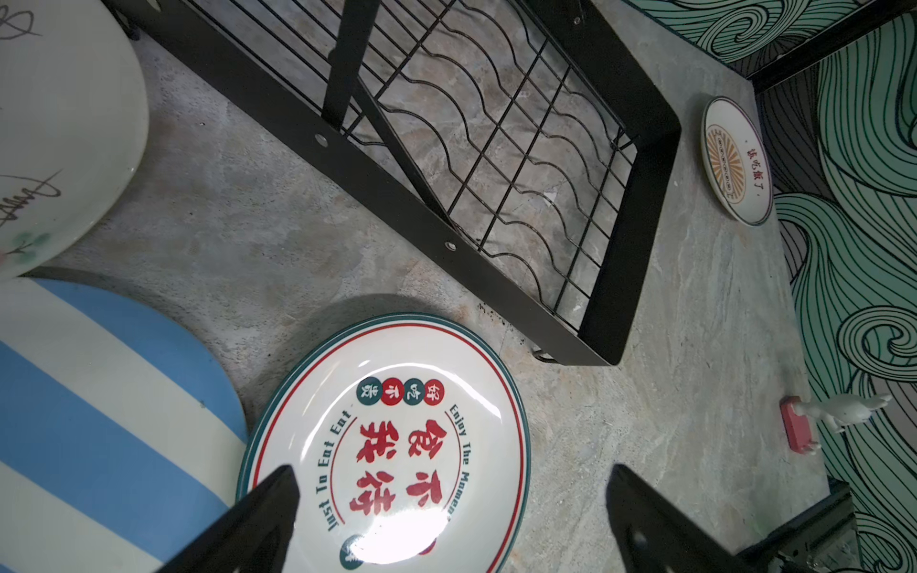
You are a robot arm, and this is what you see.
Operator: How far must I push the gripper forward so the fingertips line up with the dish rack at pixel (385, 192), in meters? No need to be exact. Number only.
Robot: 0.14
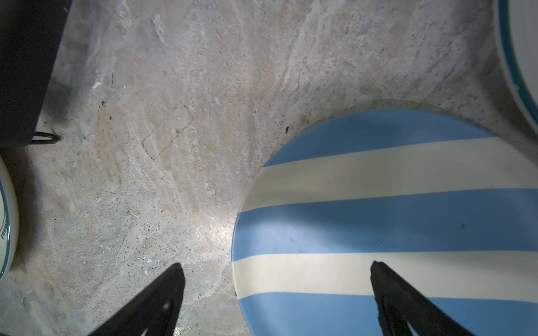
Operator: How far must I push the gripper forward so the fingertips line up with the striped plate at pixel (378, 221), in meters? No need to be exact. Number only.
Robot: 0.03
